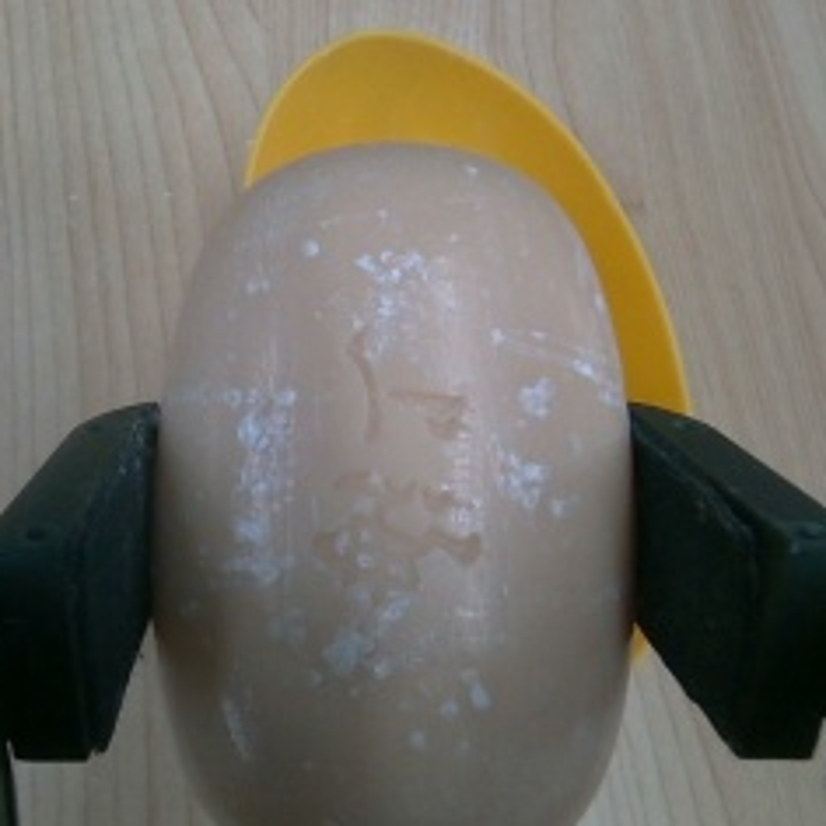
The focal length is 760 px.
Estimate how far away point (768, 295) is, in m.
0.203
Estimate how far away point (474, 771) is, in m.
0.066
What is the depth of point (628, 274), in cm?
19.8
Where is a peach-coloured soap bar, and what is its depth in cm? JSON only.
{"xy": [393, 467], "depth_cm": 6.9}
